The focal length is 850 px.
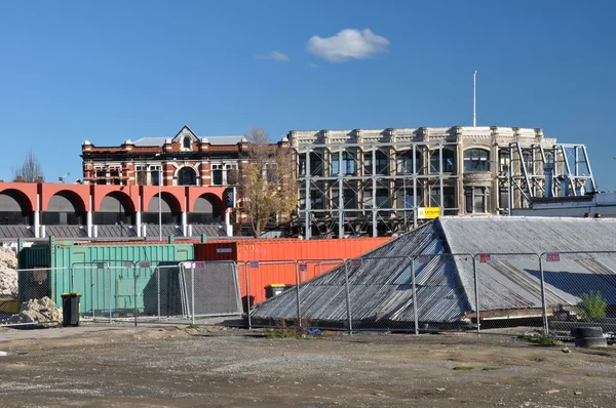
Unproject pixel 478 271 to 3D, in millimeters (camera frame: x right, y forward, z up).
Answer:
(4807, 23922, -1891)

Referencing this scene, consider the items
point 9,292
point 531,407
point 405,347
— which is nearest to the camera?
point 531,407

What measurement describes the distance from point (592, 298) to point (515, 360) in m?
5.63

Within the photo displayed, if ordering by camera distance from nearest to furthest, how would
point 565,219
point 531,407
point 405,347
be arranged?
1. point 531,407
2. point 405,347
3. point 565,219

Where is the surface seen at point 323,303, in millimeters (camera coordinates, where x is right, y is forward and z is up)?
(474, 25328, -2980)

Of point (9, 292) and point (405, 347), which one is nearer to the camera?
point (405, 347)

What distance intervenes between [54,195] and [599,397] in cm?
6920

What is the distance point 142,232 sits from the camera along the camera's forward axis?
78812mm

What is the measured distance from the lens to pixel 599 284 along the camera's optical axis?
82.1 feet

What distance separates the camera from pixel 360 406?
39.3 feet

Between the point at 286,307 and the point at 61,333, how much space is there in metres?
6.90

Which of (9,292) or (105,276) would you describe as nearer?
(105,276)

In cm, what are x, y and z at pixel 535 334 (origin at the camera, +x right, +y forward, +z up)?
(547, 2047, -315)

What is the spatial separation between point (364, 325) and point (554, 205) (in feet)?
117

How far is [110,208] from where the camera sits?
79312 mm

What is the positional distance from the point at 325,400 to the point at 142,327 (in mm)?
15552

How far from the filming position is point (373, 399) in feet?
41.1

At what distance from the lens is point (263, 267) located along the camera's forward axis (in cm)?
3506

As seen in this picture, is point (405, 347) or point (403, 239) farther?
point (403, 239)

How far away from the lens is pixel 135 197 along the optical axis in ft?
261

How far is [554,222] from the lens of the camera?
31.0 meters

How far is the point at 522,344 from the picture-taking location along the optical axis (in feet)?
63.3

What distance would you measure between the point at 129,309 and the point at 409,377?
19725 mm
